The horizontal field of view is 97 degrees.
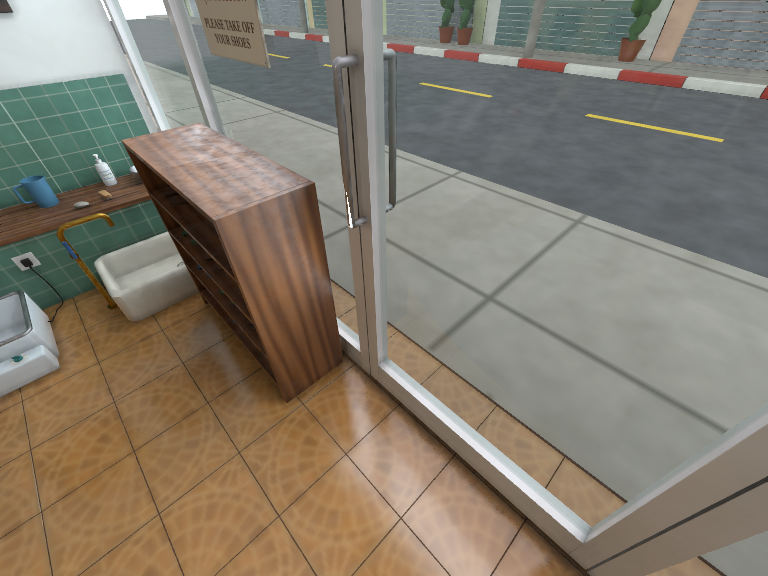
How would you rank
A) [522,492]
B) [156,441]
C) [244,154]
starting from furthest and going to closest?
1. [156,441]
2. [244,154]
3. [522,492]

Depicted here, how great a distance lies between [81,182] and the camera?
7.002 ft

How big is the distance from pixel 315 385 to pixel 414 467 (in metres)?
0.562

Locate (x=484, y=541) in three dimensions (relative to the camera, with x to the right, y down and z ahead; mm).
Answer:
(331, 834, 1120)

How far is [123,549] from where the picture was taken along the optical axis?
1.120 metres

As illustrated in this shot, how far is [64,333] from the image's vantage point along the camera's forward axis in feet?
6.008

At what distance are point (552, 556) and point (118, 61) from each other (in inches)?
124.88

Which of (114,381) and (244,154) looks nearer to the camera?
(244,154)

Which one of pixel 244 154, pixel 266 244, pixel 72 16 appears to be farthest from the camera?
pixel 72 16

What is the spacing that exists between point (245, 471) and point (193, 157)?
1180mm

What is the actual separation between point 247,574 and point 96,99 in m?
2.553

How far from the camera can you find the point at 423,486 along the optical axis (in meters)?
1.246

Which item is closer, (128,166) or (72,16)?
(72,16)

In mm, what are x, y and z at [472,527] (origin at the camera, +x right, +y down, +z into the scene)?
(299, 809, 1150)

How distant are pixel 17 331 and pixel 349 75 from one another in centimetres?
226.4

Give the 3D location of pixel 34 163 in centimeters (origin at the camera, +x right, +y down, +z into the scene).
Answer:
(-200.5, -71.4, 195.2)

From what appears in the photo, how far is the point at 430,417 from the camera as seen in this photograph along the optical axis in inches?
52.91

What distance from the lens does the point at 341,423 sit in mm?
1430

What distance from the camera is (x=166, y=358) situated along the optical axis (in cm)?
169.6

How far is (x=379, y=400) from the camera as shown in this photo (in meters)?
1.506

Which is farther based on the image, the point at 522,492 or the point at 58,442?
the point at 58,442

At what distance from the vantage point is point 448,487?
1.242 meters

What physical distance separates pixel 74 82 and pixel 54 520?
7.136 feet
